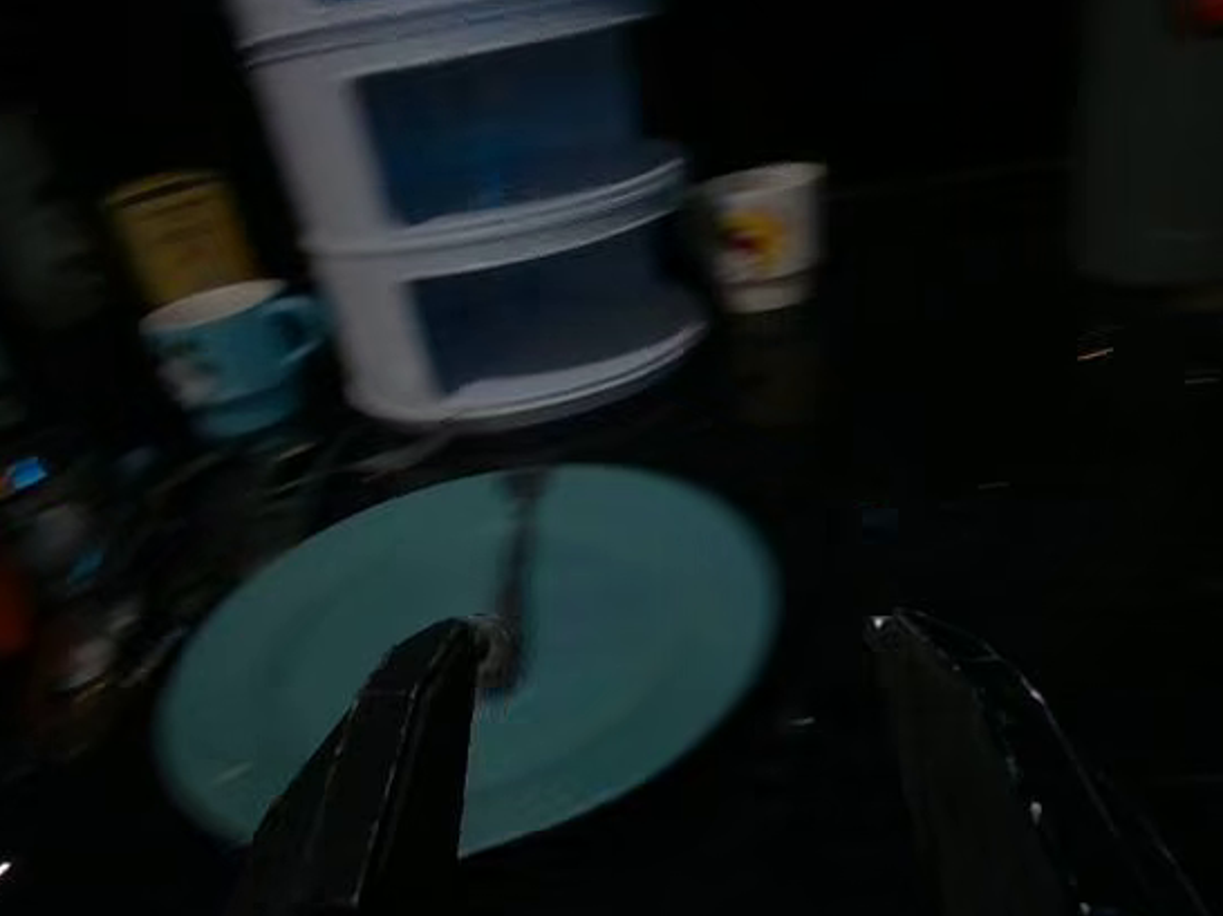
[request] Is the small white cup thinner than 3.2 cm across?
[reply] No
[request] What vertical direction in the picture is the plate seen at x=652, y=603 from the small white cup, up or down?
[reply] down
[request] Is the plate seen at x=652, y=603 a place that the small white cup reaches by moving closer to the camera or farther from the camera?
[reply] closer
